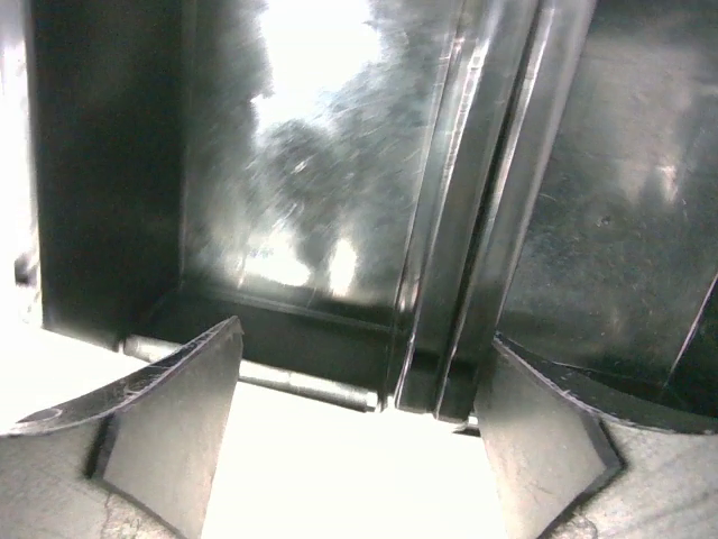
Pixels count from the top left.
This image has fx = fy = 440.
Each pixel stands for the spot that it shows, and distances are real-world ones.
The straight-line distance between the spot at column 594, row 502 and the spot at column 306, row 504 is 20 cm.
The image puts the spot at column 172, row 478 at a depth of 9 cm.
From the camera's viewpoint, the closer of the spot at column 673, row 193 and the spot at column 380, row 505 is the spot at column 673, row 193.
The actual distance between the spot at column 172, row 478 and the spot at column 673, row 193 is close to 19 cm.
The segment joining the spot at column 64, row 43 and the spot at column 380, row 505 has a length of 24 cm.
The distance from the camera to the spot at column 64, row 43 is 12 cm.
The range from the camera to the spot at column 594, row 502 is 7 cm.
